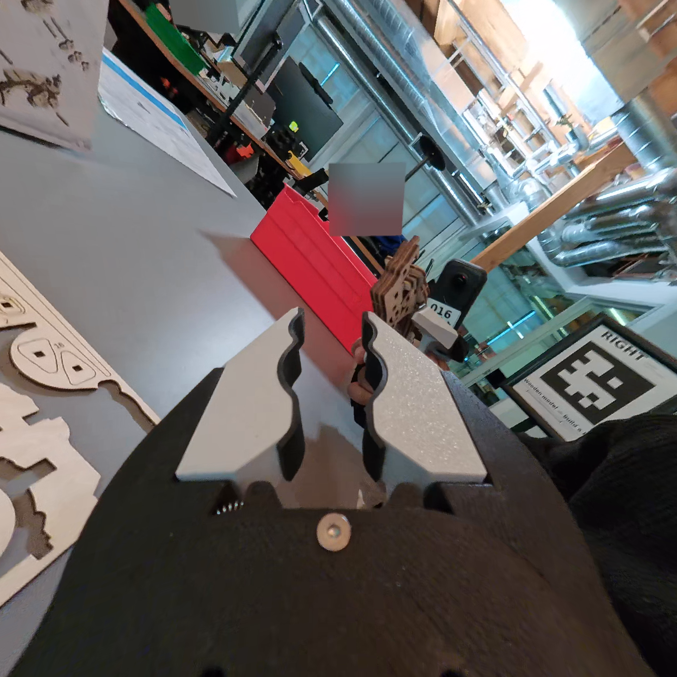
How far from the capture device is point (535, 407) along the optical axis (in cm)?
74.4

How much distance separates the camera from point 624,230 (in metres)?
2.521

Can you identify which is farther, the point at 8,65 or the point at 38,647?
the point at 8,65

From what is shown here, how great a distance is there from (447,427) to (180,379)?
0.558ft

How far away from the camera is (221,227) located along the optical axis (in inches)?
15.96

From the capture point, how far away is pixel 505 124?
3.641 metres

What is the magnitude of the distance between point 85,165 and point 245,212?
0.321 metres

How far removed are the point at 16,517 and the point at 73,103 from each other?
302 millimetres

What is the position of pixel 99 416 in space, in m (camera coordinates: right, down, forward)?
(-0.112, 0.037, 0.133)

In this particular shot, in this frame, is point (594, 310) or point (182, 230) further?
point (594, 310)

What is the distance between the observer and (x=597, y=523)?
24.6 cm

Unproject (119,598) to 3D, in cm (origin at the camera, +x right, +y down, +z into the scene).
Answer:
(-3.3, 3.9, 4.3)

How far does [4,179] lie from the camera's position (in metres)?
0.176

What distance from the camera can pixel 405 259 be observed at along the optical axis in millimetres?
147

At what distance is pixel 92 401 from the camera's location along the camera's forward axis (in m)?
0.135

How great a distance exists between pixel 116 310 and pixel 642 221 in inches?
126.72

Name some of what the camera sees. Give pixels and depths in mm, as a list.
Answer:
- red bin (311, 270): 457 mm

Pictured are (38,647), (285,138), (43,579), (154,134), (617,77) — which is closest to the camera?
(38,647)
